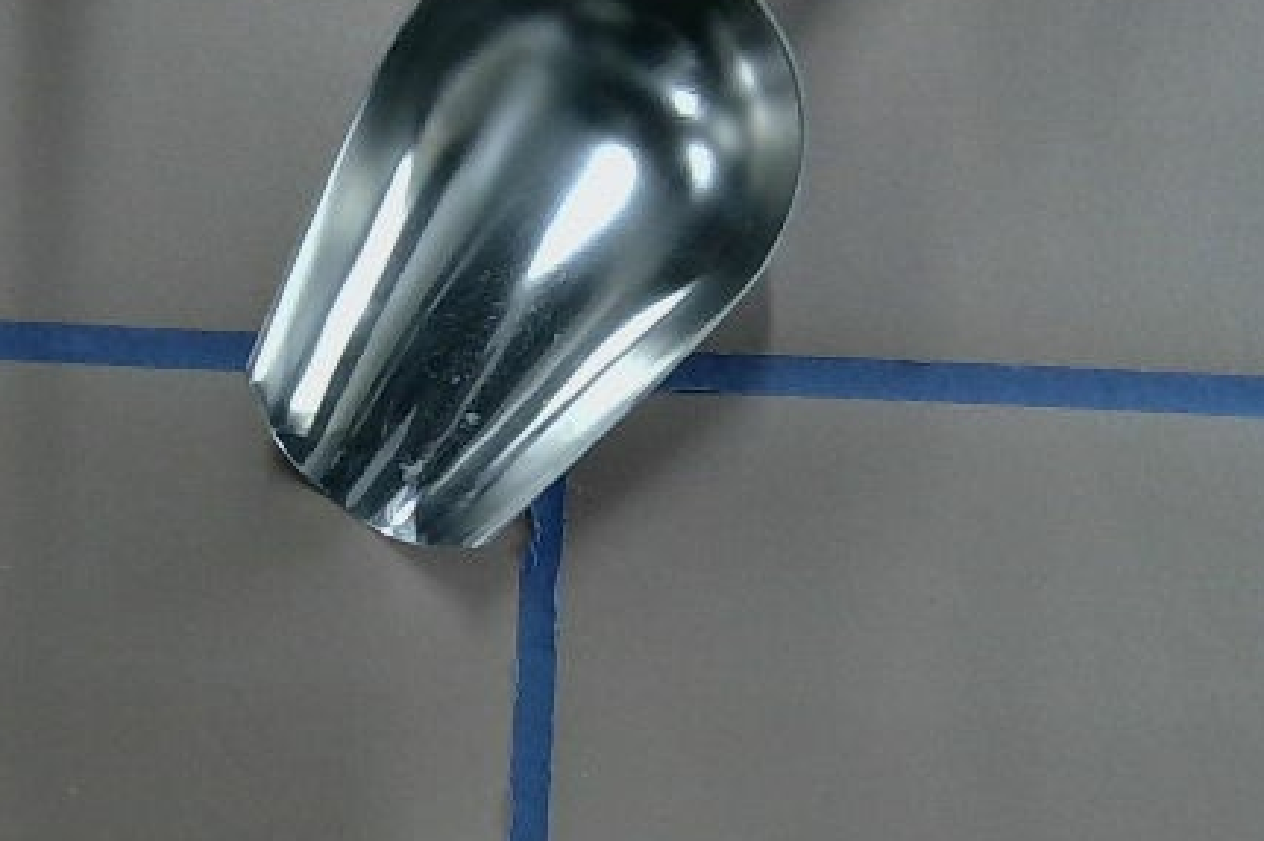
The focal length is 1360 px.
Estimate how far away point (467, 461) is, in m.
0.322
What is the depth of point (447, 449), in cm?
32.4
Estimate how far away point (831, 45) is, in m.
0.339
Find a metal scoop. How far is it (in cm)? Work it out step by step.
Position in the image: (526, 230)
Edge pixels: (383, 58), (774, 254)
Apparent size = sqrt((774 - 383)^2 + (254 - 58)^2) = 437 px
Real size ≈ 9.8 cm
Distance from the camera = focal length * real size / apparent size = 1360 * 9.8 / 437 = 30.5 cm
